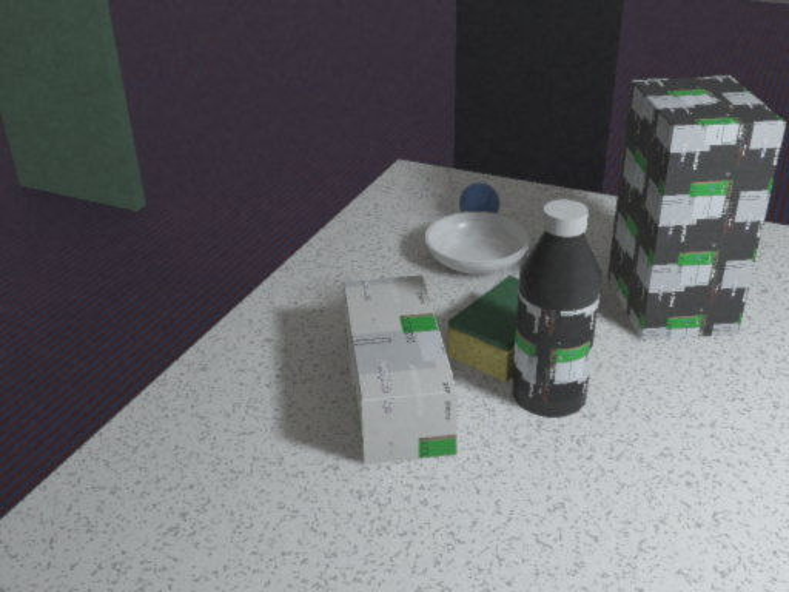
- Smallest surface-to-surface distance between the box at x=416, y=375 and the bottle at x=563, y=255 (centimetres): 5.6
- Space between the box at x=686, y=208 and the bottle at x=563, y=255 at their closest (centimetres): 8.2
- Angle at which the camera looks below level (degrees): 32
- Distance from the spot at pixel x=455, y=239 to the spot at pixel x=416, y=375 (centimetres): 29.6
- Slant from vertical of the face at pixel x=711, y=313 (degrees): 0
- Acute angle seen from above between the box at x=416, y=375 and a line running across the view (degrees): 83
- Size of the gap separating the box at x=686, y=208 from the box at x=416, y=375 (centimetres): 18.0
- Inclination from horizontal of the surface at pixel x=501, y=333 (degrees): 1
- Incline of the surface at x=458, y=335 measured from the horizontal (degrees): 88
